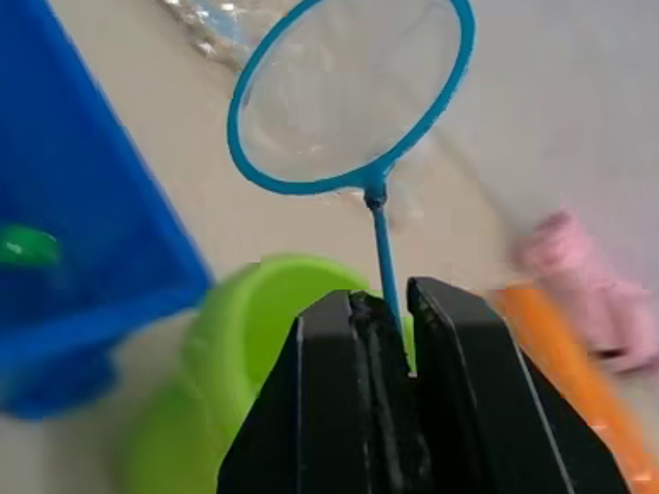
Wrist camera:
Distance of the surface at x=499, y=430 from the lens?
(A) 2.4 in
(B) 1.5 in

(A)

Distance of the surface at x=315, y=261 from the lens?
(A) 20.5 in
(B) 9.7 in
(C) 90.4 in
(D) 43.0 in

(B)

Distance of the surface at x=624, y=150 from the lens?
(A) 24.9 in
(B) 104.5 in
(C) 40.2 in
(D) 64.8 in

(A)

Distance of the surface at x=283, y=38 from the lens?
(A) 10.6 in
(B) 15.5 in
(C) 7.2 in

(C)

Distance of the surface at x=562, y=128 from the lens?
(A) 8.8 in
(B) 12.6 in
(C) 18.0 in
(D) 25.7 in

(D)

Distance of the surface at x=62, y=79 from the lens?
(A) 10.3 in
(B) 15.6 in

(A)

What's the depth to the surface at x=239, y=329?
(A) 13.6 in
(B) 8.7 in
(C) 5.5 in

(B)

